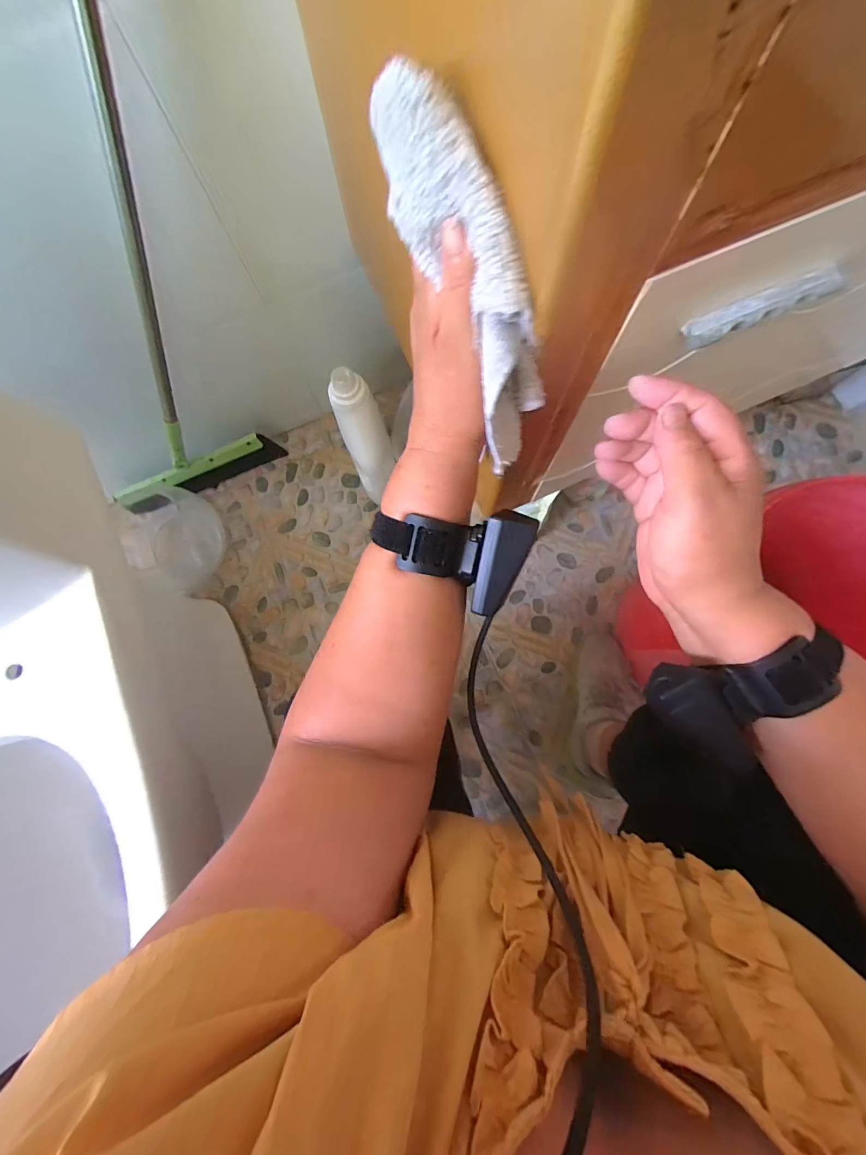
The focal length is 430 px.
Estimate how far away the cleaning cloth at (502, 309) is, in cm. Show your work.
Opposite edges: (387, 63), (529, 411)
Real size ≈ 20.4 cm
Size in pixels = √((529 - 387)² + (411 - 63)²) = 376 px
Distance from the camera = focal length · real size / size in pixels = 430 · 20.4 / 376 = 23.3 cm
